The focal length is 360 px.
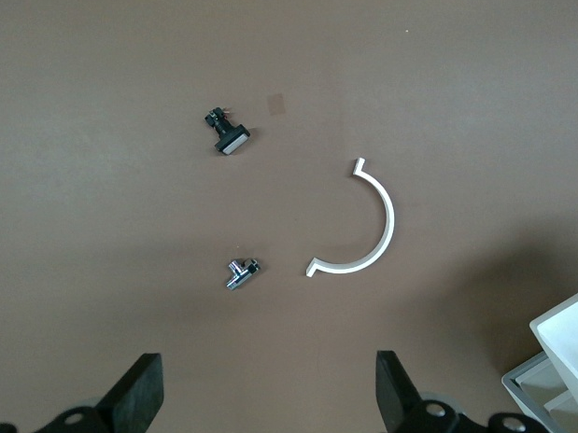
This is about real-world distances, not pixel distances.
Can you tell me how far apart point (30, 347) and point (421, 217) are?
66.9 centimetres

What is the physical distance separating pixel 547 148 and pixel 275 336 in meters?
0.50

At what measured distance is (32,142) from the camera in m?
0.56

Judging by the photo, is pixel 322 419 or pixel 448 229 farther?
pixel 322 419

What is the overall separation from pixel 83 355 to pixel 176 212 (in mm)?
292

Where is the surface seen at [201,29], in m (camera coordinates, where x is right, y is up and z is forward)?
(-0.127, 0.271, 0.528)

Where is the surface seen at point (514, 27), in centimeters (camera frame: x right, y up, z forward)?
(32.1, 26.9, 51.0)

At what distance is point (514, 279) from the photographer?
0.55 m

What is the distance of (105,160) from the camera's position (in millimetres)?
557

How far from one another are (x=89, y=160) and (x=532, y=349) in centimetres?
76.0

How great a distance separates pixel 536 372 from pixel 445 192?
1.024ft

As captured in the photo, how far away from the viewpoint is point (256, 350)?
0.58m

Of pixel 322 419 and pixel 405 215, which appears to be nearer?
pixel 405 215

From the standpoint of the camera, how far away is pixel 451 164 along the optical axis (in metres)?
0.54

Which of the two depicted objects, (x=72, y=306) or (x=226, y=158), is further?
(x=72, y=306)

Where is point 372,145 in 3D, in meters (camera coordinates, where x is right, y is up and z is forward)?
(0.124, 0.106, 0.538)

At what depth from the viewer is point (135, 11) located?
0.53 metres

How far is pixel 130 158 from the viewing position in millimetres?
555

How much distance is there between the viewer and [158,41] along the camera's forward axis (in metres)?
0.53

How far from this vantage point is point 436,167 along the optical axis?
538 mm

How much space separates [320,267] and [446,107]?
299mm
